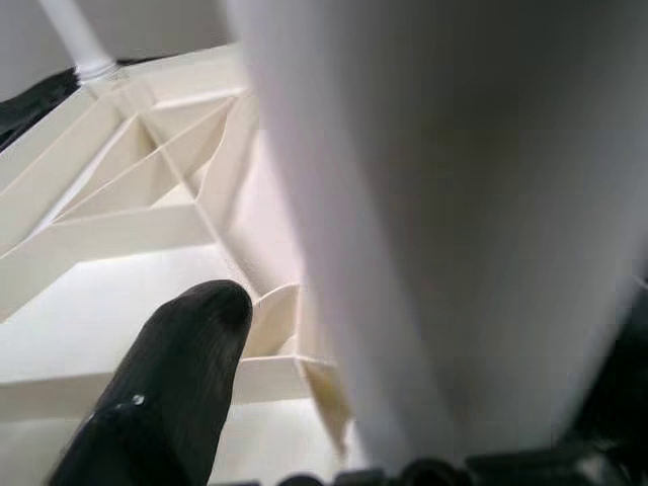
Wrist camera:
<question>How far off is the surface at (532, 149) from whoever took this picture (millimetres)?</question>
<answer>Roughly 75 millimetres.</answer>
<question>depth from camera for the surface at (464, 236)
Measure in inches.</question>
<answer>I'd estimate 2.9 inches.</answer>
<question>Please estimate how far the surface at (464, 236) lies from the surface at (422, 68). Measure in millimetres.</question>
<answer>The distance is about 33 millimetres.</answer>
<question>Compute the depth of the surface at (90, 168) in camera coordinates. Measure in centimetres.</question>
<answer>Its depth is about 27.2 centimetres.</answer>
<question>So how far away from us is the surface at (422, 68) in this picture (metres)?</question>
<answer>It's about 0.078 metres away.</answer>
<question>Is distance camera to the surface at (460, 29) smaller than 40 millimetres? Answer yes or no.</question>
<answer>No</answer>
